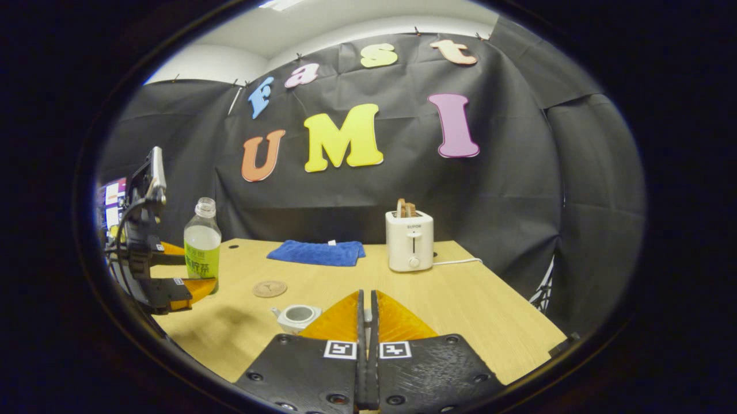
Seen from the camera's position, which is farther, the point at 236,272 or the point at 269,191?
the point at 269,191

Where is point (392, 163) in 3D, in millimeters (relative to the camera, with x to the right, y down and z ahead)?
(81, -206, 655)

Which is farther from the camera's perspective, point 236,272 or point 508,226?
point 508,226

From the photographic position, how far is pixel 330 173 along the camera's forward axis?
72.8 cm

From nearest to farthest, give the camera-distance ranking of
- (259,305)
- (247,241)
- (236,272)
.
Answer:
1. (259,305)
2. (236,272)
3. (247,241)

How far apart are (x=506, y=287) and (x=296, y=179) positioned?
866mm

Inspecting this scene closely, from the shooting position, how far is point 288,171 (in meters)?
0.77

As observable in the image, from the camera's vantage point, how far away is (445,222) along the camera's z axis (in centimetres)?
66.0

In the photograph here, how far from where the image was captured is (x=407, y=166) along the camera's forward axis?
63.4cm

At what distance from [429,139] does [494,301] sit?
59.6 centimetres

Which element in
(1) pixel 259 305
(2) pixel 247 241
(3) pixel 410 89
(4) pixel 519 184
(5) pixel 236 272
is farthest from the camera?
(2) pixel 247 241

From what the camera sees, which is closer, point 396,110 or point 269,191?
point 396,110

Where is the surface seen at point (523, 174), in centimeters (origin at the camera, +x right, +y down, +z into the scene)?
(56.6, -16.0, 48.6)

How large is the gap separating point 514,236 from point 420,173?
0.46 metres

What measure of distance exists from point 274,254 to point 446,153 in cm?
74.6

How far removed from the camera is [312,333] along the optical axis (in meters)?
0.08

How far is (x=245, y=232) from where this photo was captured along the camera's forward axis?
0.87 meters

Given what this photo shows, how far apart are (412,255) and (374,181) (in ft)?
1.17

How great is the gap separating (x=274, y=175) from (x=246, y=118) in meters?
0.62

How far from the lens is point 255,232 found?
850 millimetres

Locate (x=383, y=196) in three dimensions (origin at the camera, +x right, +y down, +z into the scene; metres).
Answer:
(0.049, -0.066, 0.680)

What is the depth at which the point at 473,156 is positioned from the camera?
0.54m

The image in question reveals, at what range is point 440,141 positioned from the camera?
57.5cm
